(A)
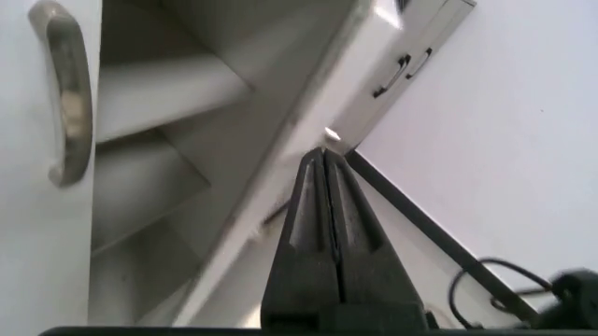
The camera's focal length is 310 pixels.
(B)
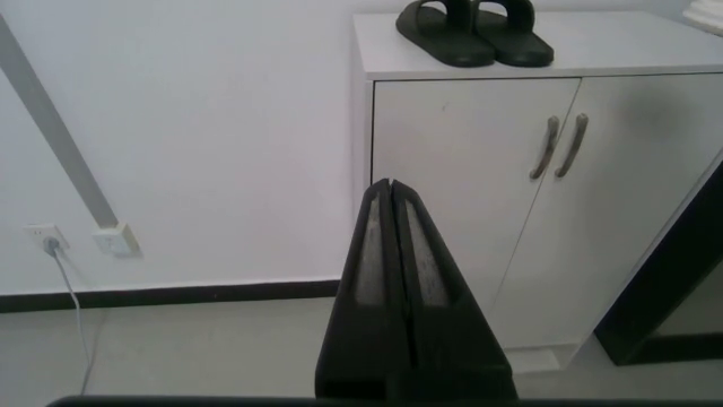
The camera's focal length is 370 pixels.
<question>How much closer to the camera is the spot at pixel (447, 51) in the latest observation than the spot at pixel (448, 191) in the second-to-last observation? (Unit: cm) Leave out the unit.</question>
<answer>54.3</answer>
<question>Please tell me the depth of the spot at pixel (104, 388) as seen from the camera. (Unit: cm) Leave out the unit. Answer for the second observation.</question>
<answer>74.9</answer>
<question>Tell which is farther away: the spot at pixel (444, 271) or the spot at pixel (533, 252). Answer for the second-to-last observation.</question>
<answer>spot at pixel (444, 271)</answer>
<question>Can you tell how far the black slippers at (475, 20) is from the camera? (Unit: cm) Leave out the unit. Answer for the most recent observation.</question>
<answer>42.5</answer>
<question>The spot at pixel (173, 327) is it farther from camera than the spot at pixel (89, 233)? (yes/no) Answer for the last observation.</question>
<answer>yes</answer>
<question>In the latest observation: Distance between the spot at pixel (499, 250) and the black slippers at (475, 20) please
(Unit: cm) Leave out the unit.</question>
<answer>31.2</answer>
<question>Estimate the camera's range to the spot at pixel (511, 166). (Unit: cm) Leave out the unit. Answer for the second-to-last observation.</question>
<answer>79.4</answer>
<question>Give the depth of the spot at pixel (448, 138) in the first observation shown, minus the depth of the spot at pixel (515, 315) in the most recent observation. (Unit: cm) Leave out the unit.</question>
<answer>20.0</answer>
